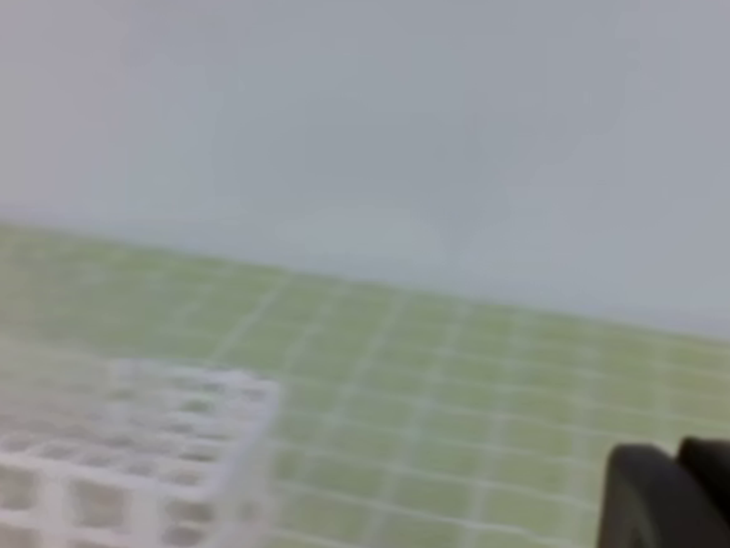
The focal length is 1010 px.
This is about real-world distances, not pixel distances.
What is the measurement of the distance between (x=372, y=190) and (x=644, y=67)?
21.0 cm

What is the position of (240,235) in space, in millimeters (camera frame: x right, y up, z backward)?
(-101, 32, -825)

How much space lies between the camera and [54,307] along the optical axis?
27.35 inches

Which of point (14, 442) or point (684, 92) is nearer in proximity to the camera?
point (14, 442)

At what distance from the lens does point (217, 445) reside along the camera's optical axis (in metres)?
0.427

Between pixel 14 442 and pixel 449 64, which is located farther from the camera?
pixel 449 64

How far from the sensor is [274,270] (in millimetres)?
809

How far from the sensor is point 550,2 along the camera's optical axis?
71.4cm

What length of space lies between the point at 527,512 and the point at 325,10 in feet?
1.330

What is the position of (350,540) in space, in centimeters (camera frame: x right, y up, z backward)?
(-0.7, -12.7, -48.0)

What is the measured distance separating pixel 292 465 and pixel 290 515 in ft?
0.153

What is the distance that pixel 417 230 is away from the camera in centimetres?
78.7

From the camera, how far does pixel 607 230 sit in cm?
75.5

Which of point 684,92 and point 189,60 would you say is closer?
point 684,92

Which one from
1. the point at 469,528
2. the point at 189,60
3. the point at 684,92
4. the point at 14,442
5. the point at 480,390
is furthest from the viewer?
the point at 189,60

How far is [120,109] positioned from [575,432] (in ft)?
1.452

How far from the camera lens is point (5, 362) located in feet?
1.559

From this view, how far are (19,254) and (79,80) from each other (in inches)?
5.85

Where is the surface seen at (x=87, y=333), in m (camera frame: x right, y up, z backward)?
(-0.185, -0.040, -0.663)

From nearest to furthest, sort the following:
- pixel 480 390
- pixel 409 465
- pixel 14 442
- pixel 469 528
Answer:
pixel 14 442 < pixel 469 528 < pixel 409 465 < pixel 480 390

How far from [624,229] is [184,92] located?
0.349 m

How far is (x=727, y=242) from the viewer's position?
738 millimetres

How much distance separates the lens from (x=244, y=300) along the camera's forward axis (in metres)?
0.744
